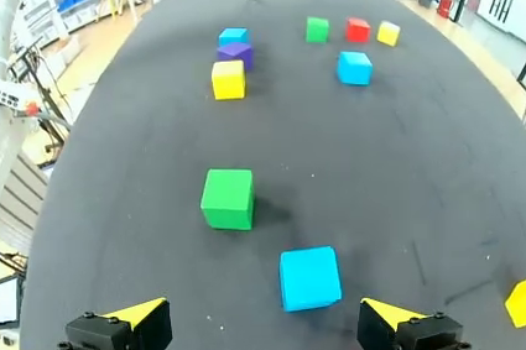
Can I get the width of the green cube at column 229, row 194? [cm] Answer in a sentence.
It measures about 3.2 centimetres.
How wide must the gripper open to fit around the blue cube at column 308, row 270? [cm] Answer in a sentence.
That'd be about 3.1 centimetres.
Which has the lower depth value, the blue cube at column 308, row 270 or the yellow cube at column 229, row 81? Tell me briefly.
The blue cube, by the look of it.
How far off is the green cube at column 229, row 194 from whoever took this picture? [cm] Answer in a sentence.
The depth is 16.0 centimetres.
